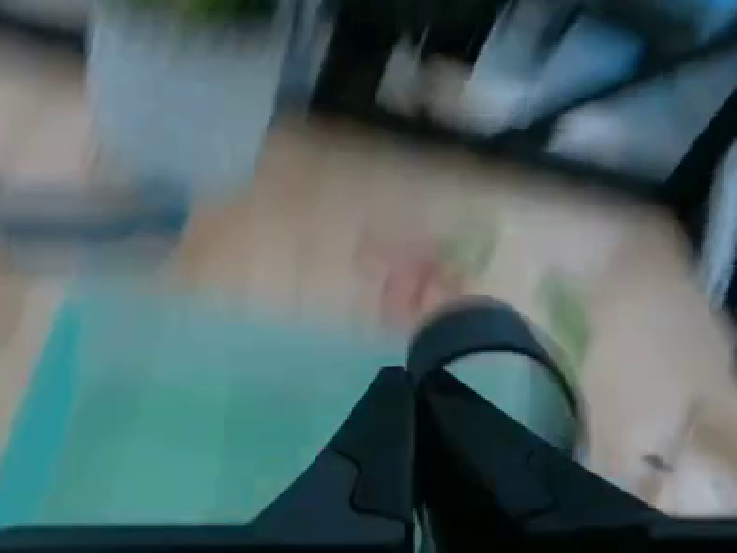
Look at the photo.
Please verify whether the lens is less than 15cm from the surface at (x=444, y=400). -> Yes.
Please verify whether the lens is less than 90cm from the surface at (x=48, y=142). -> Yes.
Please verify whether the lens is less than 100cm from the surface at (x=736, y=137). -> Yes.
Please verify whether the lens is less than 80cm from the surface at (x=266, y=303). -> Yes.
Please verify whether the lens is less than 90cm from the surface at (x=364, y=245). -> Yes.
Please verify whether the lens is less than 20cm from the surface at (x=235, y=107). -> No.
